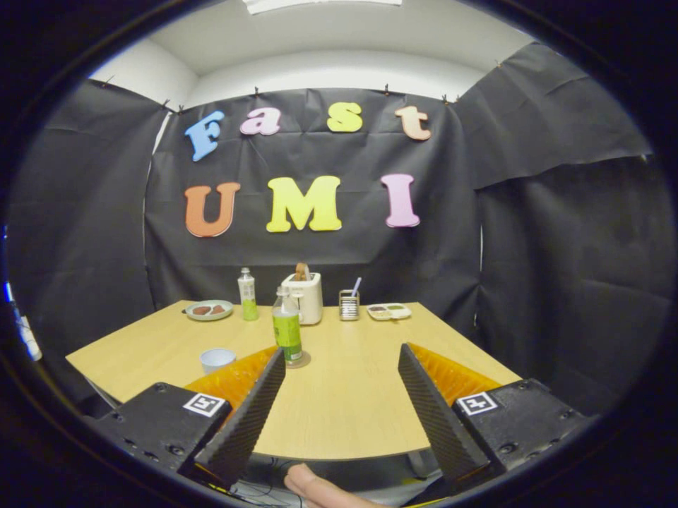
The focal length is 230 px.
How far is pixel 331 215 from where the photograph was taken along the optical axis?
1055mm

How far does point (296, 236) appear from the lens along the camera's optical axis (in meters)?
1.046

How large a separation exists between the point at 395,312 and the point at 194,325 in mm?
737

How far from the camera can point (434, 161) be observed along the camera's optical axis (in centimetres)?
101.4

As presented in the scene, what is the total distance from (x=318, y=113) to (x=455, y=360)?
54.71 inches

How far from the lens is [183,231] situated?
99.0cm

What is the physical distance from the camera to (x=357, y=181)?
1.060 metres

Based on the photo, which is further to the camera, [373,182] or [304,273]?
[373,182]

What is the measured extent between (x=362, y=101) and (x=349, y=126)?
260 millimetres

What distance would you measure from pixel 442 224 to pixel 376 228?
0.335 meters

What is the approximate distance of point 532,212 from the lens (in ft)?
2.121

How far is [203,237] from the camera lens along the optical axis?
100.3 centimetres

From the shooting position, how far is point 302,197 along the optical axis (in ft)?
3.460

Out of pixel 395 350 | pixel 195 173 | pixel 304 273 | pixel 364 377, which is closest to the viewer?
pixel 364 377

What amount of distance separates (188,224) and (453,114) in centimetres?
167.5

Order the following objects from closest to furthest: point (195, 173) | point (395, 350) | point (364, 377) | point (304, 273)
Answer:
point (364, 377), point (395, 350), point (304, 273), point (195, 173)

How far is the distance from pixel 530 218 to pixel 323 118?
1159mm

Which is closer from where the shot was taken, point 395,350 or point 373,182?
point 395,350

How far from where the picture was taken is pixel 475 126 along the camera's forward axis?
0.854m

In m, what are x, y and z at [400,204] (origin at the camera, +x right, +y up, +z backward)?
(0.291, 0.274, -1.040)

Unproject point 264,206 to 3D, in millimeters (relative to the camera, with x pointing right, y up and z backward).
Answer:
(-360, 264, -1038)

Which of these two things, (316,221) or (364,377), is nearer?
(364,377)

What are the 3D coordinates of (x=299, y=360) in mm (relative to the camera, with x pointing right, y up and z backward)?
(-96, -294, -486)
